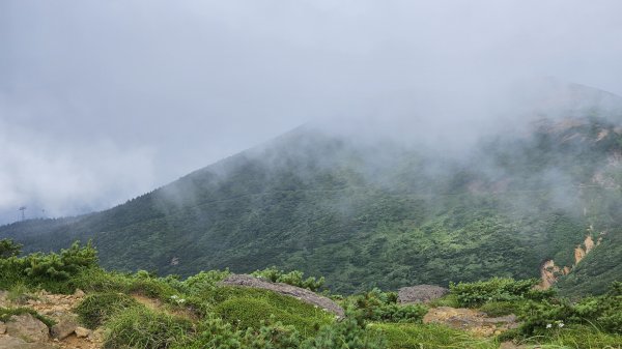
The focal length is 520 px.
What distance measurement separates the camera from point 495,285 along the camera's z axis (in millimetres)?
13234

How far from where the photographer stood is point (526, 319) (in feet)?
24.1

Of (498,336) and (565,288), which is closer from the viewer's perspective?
(498,336)

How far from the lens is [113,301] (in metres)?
7.14

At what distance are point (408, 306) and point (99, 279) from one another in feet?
17.9

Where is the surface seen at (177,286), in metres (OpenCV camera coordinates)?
(-2.46, 2.07, 9.55)

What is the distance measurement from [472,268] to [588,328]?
67485 mm

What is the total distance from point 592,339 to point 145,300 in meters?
6.13

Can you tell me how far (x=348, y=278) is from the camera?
248ft

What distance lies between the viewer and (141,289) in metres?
8.15

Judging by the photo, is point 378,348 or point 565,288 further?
point 565,288

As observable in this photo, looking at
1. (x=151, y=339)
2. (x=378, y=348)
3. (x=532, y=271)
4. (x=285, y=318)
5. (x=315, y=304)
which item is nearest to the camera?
(x=378, y=348)

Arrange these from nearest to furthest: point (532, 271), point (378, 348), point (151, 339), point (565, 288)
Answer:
1. point (378, 348)
2. point (151, 339)
3. point (565, 288)
4. point (532, 271)

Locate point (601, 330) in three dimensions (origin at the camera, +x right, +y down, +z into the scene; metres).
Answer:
(3.88, 2.09, 6.90)

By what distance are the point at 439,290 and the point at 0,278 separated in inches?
602

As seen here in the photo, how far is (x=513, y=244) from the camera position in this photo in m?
75.4

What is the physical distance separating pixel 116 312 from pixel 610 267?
186 feet

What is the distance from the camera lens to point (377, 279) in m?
72.4

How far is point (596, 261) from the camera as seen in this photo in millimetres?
57781

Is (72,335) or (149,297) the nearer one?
(72,335)

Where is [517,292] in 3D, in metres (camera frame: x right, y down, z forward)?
(5.11, 2.92, 12.79)

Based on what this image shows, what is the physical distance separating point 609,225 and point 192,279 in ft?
246

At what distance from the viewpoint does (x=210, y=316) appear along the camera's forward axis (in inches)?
248
